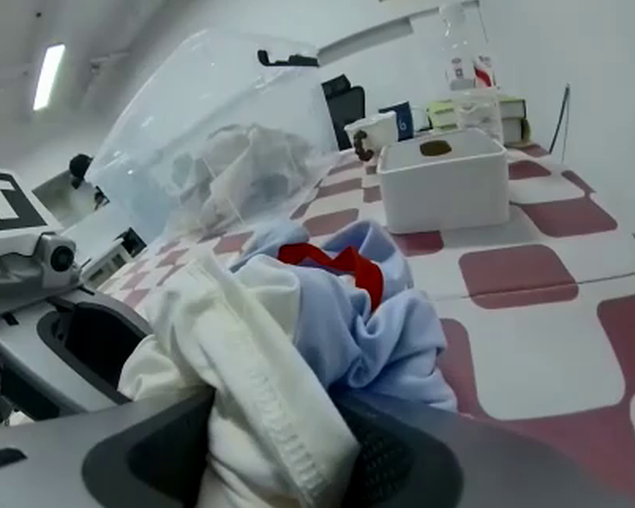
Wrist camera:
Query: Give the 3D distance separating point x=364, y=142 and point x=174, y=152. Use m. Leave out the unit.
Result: 0.337
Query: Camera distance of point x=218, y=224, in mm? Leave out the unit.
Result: 472
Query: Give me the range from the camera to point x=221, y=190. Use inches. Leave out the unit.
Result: 15.7
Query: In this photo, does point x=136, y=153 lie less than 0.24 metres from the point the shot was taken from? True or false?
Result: false
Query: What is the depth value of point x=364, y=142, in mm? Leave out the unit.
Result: 420
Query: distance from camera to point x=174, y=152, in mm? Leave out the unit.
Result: 356
